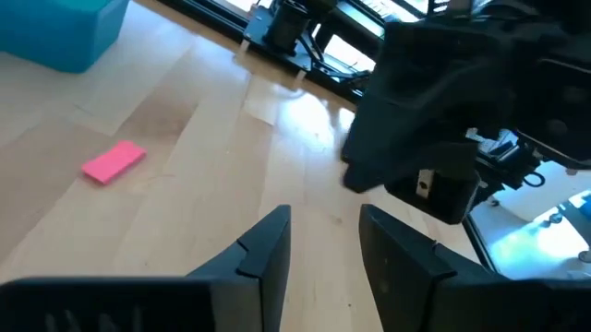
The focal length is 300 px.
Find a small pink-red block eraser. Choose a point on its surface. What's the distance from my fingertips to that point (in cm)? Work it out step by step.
Where the fingertips would meet: at (326, 221), depth ≈ 11.0 cm
Small pink-red block eraser: at (107, 166), depth ≈ 23.5 cm
Ahead = object depth - fingertip depth = 23.5 - 11.0 = 12.5 cm
Right of the fingertips ≈ -16.1 cm
Down from the fingertips ≈ -2.1 cm
Total distance = √(ahead² + right² + down²) = √(12.5² + (-16.1)² + (-2.1)²) = 20.5 cm
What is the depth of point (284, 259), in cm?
9.2
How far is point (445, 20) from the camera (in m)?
0.147
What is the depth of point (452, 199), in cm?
19.5
